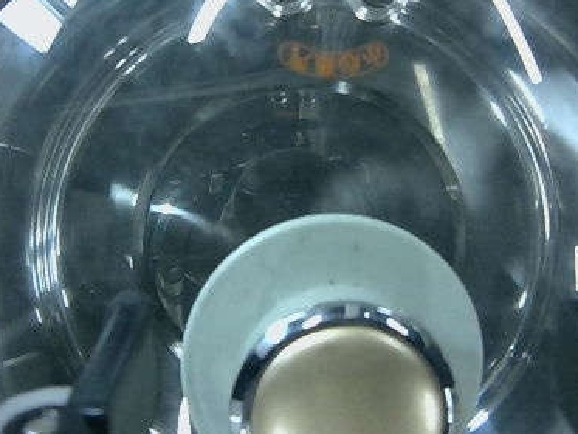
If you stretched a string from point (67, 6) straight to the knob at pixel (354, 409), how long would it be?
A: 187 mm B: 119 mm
B
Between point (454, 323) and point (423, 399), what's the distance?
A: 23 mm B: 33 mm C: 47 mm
A
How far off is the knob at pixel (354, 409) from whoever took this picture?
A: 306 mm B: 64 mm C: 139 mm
C
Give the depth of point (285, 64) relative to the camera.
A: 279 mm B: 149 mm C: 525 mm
B
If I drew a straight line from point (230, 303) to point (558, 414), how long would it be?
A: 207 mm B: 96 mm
B
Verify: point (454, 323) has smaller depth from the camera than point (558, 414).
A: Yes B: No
A
